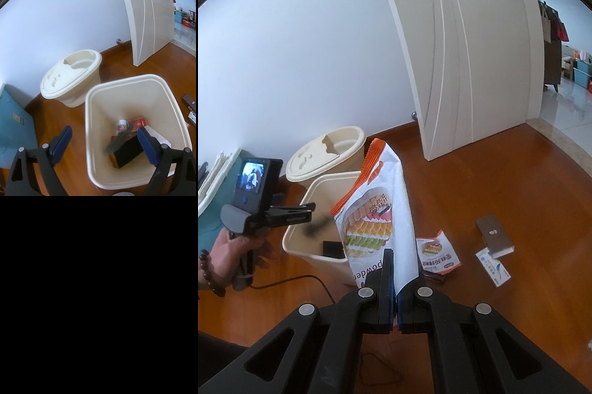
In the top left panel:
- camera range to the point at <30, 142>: 41.3 centimetres
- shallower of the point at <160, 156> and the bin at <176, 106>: the point at <160, 156>
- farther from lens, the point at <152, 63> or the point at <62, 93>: the point at <152, 63>
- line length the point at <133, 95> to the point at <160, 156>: 21.8 centimetres
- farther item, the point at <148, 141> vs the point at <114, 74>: the point at <114, 74>
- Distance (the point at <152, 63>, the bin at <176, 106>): 57.5 centimetres
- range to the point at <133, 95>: 25.9 centimetres
